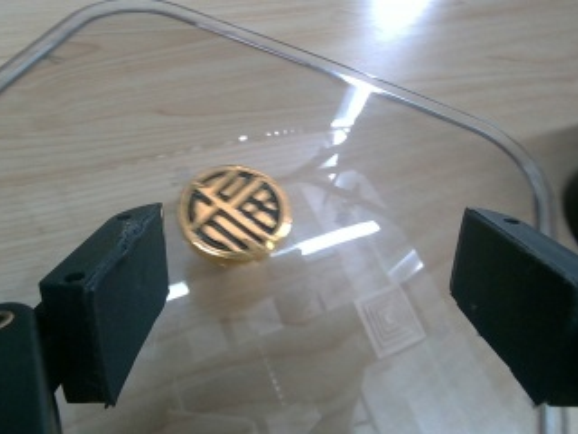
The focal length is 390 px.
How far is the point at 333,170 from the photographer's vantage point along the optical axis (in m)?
0.175

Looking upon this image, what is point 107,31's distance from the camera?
0.645 feet

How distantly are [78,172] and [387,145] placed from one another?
5.37 inches

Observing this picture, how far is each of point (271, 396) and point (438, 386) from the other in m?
0.057

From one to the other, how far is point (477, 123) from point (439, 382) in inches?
5.51

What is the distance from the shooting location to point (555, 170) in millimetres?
203

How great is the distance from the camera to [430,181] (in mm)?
183

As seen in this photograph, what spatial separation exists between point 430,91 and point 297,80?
0.250 feet

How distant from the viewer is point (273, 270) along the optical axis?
14.4cm

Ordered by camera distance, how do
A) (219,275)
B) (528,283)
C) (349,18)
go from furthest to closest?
(349,18)
(219,275)
(528,283)

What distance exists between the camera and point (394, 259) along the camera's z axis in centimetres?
15.7

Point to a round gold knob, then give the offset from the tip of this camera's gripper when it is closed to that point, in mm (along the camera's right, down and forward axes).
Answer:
(235, 212), offset (-21, -9, 2)

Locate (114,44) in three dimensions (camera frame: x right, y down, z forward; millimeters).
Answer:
(-87, -86, 192)

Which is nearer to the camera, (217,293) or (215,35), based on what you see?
(217,293)

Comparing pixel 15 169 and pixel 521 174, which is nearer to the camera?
pixel 15 169

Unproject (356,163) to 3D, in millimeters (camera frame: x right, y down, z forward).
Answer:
(31, -24, 180)

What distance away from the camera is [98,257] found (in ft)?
0.231

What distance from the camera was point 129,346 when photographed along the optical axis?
0.250 feet
